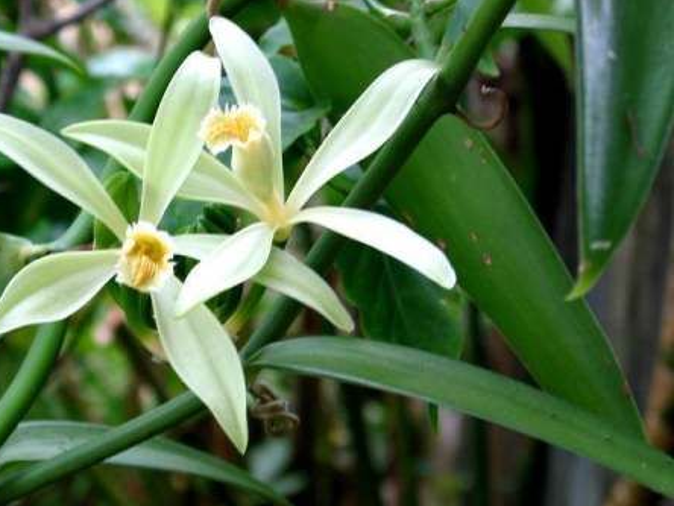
Input: Identify the larger of the white petal @ column 134, row 161 and the green leaf @ column 474, row 222. Tell me briefly.
Output: The green leaf, at its longest.
Input: Distance between the white orchid flower @ column 138, row 245 and the yellow trumpet-shaped lip @ column 144, row 257 please
Tell me briefly.
Output: approx 0.3 cm
Input: Determine the physical width of the yellow trumpet-shaped lip @ column 144, row 257. Tell me briefly.
Output: Roughly 1.6 cm.
Input: Tell me how wide the white petal @ column 134, row 161 is. Answer in a sentence.
Output: That'd be about 1.2 cm.
Input: If I'm looking through this camera, how far away is the yellow trumpet-shaped lip @ column 144, row 257? Answer in a sentence.
Output: It's about 41.2 cm away.
